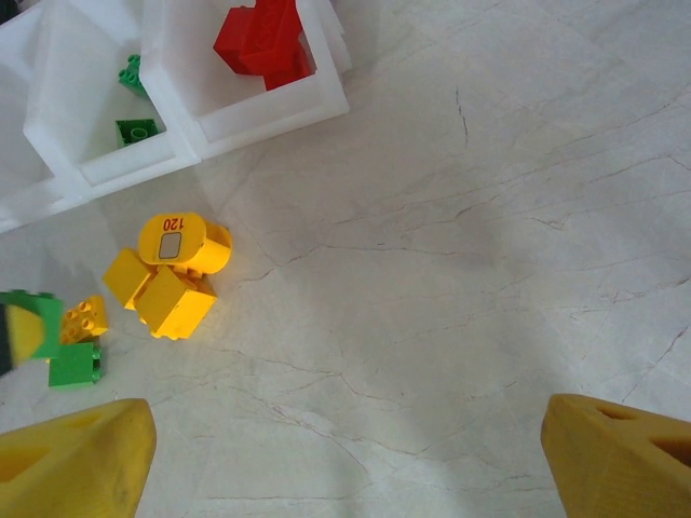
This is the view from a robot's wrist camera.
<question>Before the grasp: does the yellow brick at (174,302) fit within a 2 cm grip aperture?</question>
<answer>no</answer>
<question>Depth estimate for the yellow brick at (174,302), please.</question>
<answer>The yellow brick at (174,302) lies at roughly 28.6 cm from the camera.</answer>
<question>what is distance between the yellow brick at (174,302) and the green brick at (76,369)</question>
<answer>Between the yellow brick at (174,302) and the green brick at (76,369), the distance is 11.4 cm.</answer>
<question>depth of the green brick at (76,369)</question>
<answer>The green brick at (76,369) appears at a camera distance of 32.5 cm.</answer>
